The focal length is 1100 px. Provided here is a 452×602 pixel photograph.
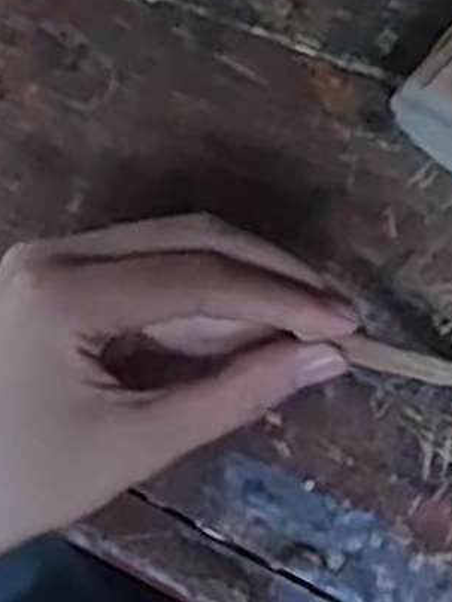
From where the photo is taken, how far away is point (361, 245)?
1.240 feet

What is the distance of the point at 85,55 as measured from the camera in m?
0.405

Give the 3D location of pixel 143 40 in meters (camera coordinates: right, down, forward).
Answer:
(-0.031, -0.098, 0.408)

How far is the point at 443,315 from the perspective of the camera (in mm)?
371

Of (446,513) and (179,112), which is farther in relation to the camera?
(179,112)

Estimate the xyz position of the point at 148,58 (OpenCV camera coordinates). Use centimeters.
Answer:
(-2.9, -9.0, 40.5)

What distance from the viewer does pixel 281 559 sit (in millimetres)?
352

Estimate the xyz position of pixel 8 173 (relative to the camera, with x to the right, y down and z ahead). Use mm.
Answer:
(-78, -46, 389)

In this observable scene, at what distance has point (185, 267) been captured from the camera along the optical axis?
29.3cm

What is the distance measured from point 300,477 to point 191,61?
0.517 ft

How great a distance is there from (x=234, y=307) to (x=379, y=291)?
95 millimetres

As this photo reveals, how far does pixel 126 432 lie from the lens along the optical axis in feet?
0.983

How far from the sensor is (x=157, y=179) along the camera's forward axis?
0.386m

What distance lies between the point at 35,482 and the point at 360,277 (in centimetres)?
13.5

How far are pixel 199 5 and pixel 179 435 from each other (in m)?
0.186

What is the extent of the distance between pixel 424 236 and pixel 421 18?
0.089 metres

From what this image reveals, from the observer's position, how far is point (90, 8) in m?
0.414

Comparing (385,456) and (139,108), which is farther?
(139,108)

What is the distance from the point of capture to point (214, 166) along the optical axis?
0.389m

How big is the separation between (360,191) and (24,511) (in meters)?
0.162

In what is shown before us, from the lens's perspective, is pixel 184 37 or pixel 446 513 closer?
pixel 446 513
